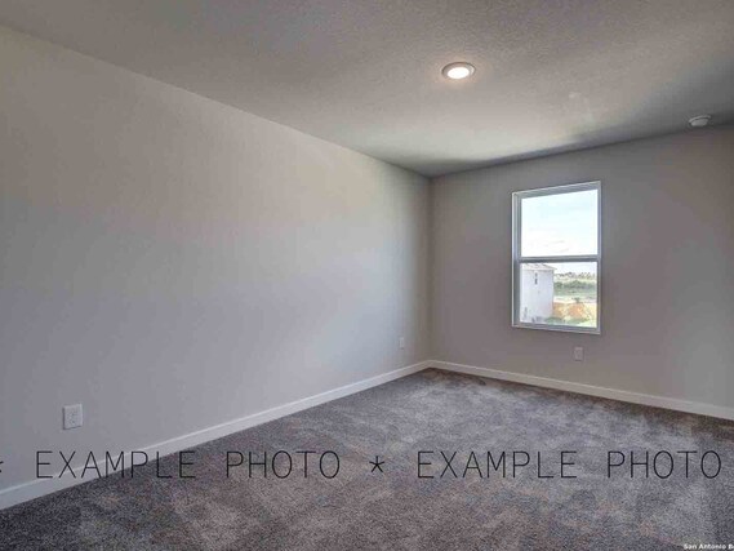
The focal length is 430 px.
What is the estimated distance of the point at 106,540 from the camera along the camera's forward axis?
190cm

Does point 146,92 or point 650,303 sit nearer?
point 146,92

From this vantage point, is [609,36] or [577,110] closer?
[609,36]

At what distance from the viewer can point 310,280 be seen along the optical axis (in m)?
3.75

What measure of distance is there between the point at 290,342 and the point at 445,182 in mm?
2710

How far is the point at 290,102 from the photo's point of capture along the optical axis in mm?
3034

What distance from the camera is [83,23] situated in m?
2.15

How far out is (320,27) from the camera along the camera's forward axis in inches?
84.6

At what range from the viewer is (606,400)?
380cm

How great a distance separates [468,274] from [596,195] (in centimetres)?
152

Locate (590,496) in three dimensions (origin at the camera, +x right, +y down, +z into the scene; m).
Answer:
(1.15, 1.13, 2.17)

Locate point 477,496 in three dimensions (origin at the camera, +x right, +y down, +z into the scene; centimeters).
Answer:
(57, 113, 220)

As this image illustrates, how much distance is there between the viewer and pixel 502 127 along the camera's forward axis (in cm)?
344

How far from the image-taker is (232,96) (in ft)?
9.65

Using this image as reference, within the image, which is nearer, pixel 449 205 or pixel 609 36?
pixel 609 36

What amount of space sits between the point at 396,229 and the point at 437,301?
1.05m

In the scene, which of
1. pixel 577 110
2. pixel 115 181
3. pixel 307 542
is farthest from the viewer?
pixel 577 110

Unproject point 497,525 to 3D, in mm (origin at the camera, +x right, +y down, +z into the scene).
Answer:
(593, 1136, 1941)

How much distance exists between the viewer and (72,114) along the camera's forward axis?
2.42m

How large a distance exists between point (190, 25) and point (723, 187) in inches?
153

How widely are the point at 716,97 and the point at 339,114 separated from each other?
8.43 ft

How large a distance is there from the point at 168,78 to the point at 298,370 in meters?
2.31

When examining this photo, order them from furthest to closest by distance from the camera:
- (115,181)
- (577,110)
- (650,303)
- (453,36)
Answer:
(650,303) > (577,110) > (115,181) > (453,36)
